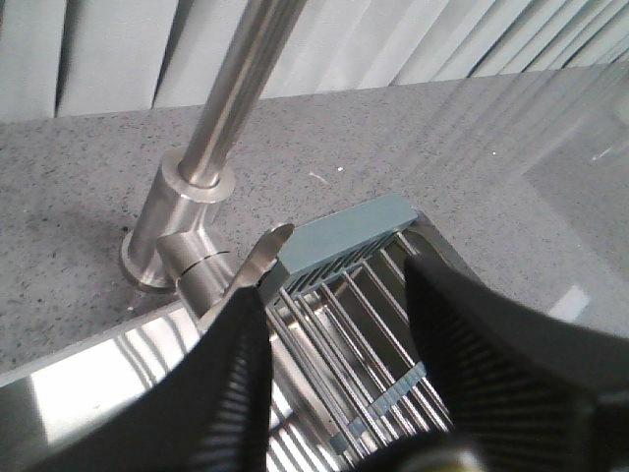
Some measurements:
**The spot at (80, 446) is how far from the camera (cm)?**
About 6.7 centimetres from the camera.

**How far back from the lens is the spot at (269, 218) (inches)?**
It's roughly 16.0 inches from the lens.

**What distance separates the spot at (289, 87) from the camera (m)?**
Roughly 0.498 metres.

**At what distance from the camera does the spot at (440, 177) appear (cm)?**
About 57.4 centimetres.

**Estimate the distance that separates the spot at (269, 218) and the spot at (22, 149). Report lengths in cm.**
I'd say 18.7 centimetres.

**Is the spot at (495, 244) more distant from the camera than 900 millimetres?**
No

